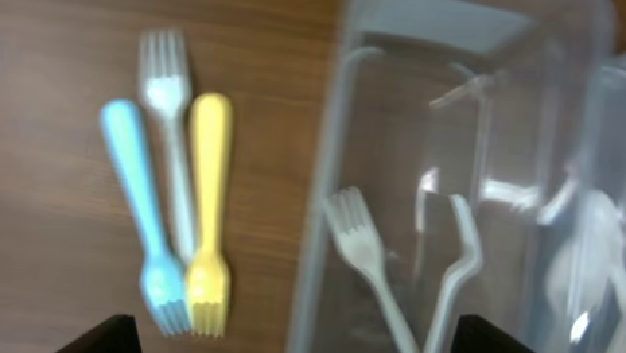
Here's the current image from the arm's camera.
1. Suppose a robot drags the white fork @ (163,77) a little to the left. Relative to the image, is that away from the centre or toward the centre?
Away from the centre.
2. If the gripper visits the yellow fork @ (209,278) and then comes home, is the outward part of the trip rightward as seen from the wrist camera?
No.
3. Would shoving the blue handle @ (125,136) leftward bring it closer to the middle of the picture?
No.
4. Which half of a non-mirrored copy of this photo contains the white fork @ (163,77), left or right?
Left.
5. After a vertical flip (top swapped with bottom), which half of the image would the light blue fork @ (160,280) be in, left or right?
Left.
6. If paint floods the photo upward from the bottom, does the yellow fork @ (209,278) stay clear of it longer than the blue handle @ (125,136)?
No.
